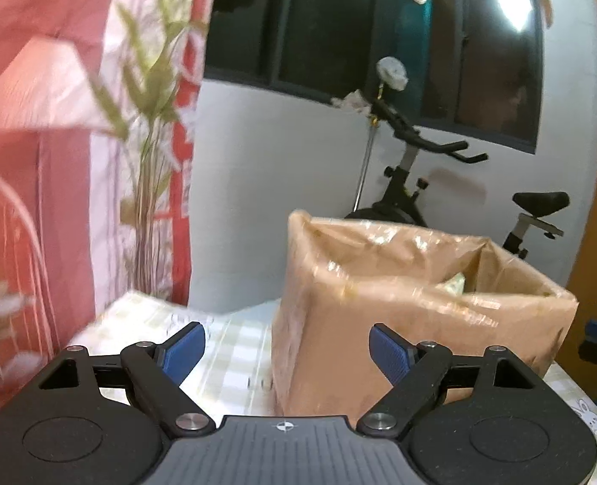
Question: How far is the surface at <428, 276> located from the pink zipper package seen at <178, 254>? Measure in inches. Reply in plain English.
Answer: This image doesn't seem to have a pink zipper package in it.

Question: For this image, determine the depth of the surface at <327, 437>. Measure in inches. Reply in plain English.
Answer: It's 2.1 in away.

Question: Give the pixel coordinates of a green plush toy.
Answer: I don't see a green plush toy.

Question: Locate the pale checked cloth with one point.
Answer: <232, 348>

Question: Locate a brown cardboard box and estimate the distance from the camera (inches).
Answer: <420, 301>, 8.0 in

